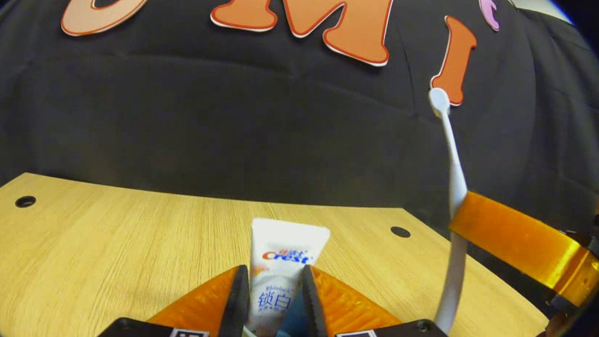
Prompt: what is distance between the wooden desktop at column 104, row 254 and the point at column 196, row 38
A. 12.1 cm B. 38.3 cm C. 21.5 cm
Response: B.

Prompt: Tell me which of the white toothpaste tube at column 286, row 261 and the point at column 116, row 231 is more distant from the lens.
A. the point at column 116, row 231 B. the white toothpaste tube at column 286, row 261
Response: A.

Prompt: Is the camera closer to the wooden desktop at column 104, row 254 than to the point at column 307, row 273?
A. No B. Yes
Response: A.

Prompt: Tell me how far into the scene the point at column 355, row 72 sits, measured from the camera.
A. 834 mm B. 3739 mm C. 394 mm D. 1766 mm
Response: C.

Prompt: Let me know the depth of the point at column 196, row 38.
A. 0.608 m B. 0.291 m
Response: B.

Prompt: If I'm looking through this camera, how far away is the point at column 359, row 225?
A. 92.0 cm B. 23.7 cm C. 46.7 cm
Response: C.

